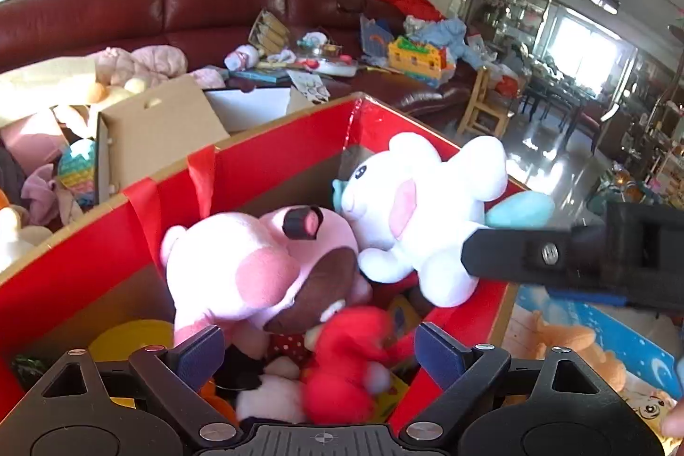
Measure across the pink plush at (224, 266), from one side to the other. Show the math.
True size ≈ 7.8 cm
Opposite edges: (208, 218), (242, 319)
Apparent size = √((242 − 208)² + (319 − 218)²) = 107 px
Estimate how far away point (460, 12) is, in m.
2.69
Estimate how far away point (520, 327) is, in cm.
50.0
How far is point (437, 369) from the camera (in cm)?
11.5
